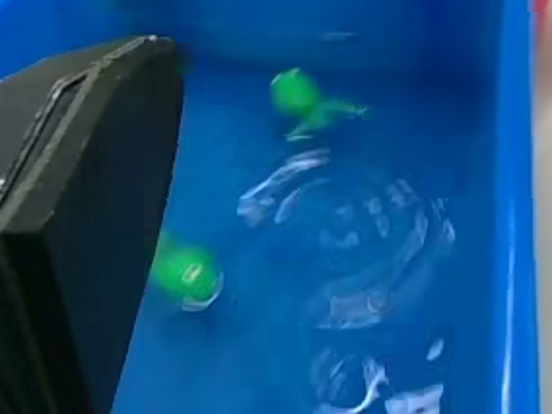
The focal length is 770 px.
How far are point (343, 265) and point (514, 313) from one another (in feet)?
0.314

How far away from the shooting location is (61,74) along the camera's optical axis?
76 mm

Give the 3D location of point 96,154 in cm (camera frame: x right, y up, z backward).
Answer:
(-1.5, 0.5, -7.0)

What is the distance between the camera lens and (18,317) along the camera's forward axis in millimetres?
65

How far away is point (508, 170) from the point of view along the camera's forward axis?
19.7 centimetres

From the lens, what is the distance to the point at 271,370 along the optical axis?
240 mm

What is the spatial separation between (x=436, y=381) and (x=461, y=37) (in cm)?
13.5

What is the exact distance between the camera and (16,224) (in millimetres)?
61

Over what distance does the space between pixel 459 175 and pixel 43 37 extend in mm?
169

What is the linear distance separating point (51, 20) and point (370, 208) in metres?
0.146

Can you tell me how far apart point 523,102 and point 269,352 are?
0.354ft

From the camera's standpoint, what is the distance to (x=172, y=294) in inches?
10.18

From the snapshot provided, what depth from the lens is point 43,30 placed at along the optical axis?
12.07 inches

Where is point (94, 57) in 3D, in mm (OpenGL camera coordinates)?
(-18, 15, -80)

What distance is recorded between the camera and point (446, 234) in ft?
0.856

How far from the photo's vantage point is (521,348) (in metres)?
0.163

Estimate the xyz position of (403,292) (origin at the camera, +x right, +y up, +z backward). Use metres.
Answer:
(0.041, -0.027, -0.249)
